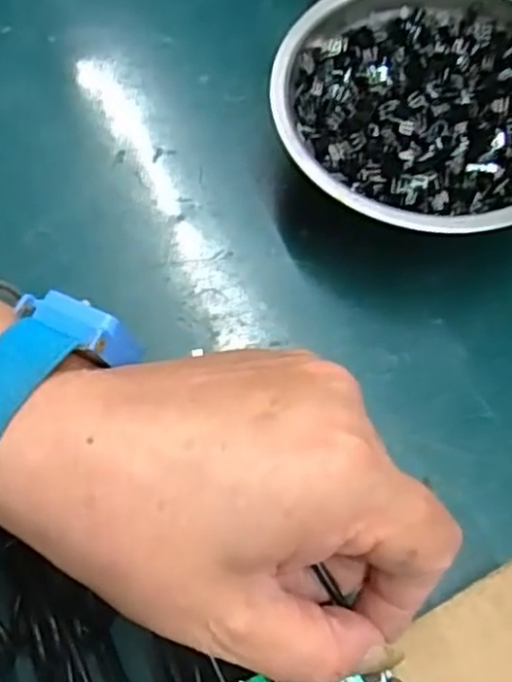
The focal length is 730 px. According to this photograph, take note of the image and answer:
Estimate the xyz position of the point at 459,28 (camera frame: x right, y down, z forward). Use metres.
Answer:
(0.088, -0.135, 0.340)

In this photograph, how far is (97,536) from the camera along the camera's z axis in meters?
0.164

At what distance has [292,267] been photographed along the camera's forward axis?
316mm

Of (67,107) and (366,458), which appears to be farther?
(67,107)

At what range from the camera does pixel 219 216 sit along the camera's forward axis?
0.326 meters

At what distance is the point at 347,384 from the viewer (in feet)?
0.590

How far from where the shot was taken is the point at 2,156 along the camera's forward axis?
0.340 metres

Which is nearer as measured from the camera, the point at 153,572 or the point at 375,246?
the point at 153,572

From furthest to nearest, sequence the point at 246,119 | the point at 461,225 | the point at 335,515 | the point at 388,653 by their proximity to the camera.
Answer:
the point at 246,119 > the point at 461,225 > the point at 388,653 > the point at 335,515

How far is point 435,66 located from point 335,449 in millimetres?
233

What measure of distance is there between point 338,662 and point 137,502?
2.70 inches

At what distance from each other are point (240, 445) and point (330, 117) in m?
0.189

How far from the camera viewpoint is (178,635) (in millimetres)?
172

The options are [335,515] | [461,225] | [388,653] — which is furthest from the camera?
[461,225]

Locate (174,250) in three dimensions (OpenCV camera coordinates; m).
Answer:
(-0.035, -0.038, 0.317)

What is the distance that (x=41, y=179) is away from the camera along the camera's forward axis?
1.100 ft

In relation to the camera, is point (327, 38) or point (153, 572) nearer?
point (153, 572)

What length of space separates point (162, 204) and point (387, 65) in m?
0.114

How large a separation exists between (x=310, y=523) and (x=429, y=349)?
15.4cm

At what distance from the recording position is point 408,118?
32.7 centimetres

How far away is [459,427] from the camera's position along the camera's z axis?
0.924 feet

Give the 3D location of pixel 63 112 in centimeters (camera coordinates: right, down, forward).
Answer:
(-9.0, -10.6, 35.1)

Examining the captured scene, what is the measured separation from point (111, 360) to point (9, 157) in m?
0.182
